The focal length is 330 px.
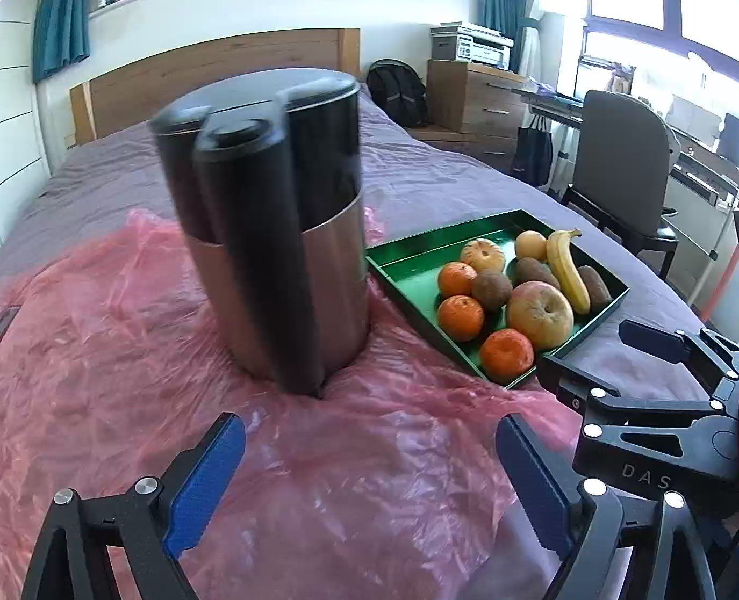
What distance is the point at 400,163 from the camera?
71.8 cm

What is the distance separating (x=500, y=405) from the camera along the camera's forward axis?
213mm

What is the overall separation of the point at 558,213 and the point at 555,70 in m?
1.712

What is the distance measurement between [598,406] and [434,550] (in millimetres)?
126

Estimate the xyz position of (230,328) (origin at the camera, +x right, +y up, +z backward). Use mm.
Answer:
(-107, -21, -238)

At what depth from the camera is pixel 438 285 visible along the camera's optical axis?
0.345 metres

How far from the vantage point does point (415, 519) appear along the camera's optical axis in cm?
16.7

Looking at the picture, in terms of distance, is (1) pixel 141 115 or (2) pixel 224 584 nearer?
(2) pixel 224 584

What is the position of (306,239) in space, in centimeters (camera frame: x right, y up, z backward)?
(-3.5, 3.4, -18.2)

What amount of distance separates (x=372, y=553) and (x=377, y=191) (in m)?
0.523

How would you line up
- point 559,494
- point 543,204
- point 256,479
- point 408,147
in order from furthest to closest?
point 408,147 > point 543,204 > point 256,479 > point 559,494

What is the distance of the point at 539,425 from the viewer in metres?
0.202

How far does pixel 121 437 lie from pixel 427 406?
25.2 centimetres

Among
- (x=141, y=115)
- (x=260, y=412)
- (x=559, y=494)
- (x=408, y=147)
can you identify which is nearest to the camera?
(x=559, y=494)

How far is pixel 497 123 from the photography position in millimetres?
1579

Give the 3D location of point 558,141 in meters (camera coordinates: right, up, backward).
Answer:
(1.102, 0.954, -1.540)

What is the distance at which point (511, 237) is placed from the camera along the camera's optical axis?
1.516 ft

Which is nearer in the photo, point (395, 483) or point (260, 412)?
point (395, 483)

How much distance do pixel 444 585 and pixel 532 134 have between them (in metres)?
1.816

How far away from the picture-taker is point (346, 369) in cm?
27.1

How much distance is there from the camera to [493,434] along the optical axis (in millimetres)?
208

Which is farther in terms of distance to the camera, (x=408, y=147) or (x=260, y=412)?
(x=408, y=147)

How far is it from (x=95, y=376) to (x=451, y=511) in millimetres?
338
